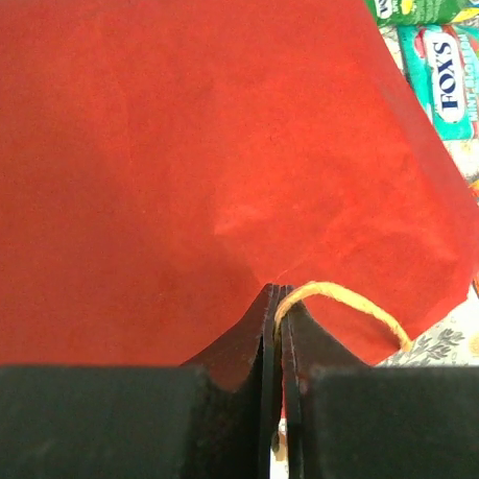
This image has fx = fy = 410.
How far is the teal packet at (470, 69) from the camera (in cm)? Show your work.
Physical span ≈ 12.7 cm
Edge pixels: (468, 26), (475, 138)
Span in pixels = √((475 - 468)² + (138 - 26)²) = 112 px
Depth = focal length · physical span / span in pixels = 410 · 12.7 / 112 = 46.5 cm
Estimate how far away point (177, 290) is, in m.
0.184
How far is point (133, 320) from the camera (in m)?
0.178
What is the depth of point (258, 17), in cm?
21.4
